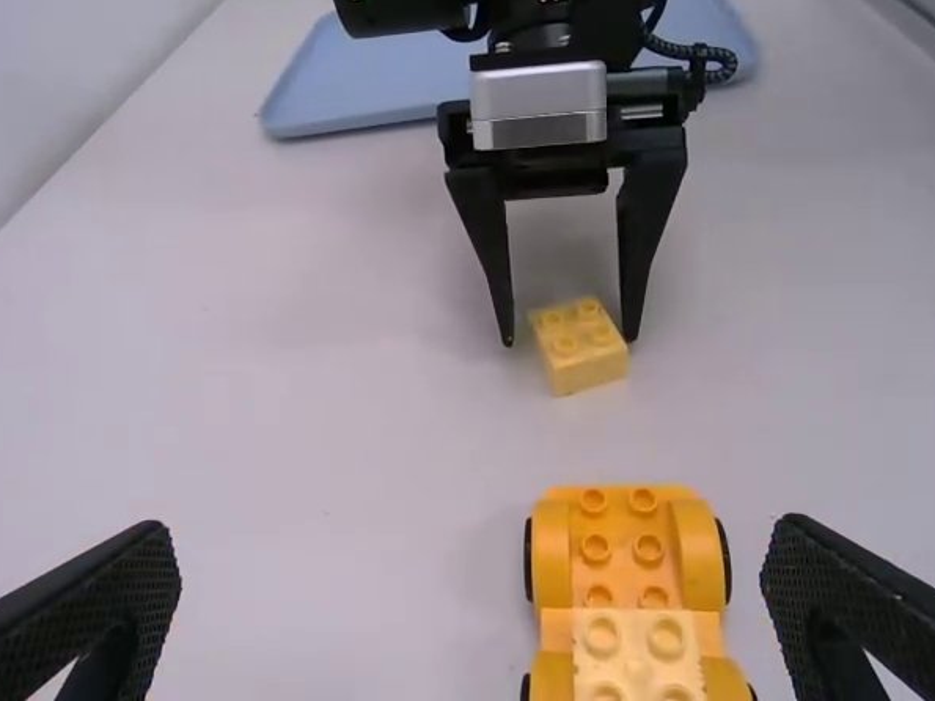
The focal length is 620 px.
You're looking through the wrist camera. How would you move to aim straight at the lighter yellow block at (x=637, y=656), in centimeters?
right: 4.2cm, down: 6.9cm
how far forward along the tool axis is the lighter yellow block at (x=637, y=656) relative to the finger tips
Report lengths in centimeters.
3.2cm
